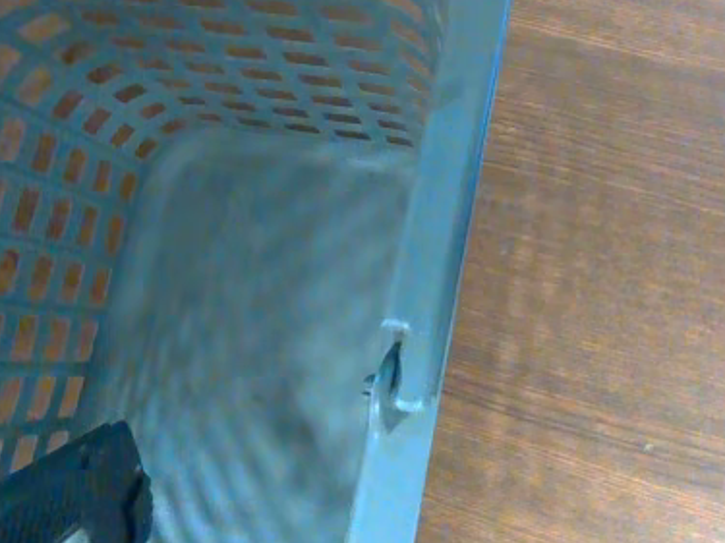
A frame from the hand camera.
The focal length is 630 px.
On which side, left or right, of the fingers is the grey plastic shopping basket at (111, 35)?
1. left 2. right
1
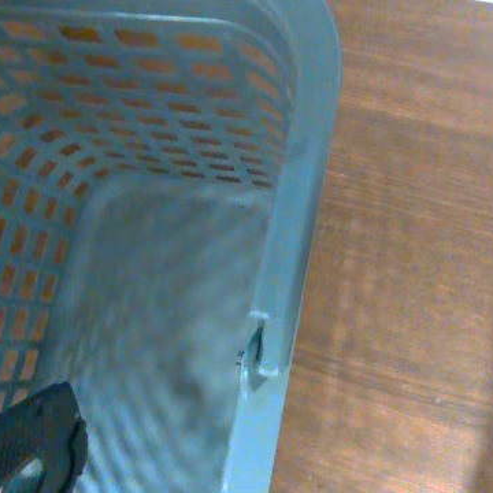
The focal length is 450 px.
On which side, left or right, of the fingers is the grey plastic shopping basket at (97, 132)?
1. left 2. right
1
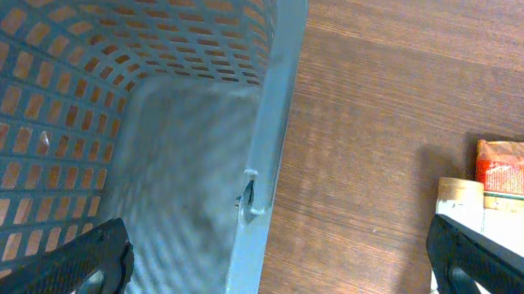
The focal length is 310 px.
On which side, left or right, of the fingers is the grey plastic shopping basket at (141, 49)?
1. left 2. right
1
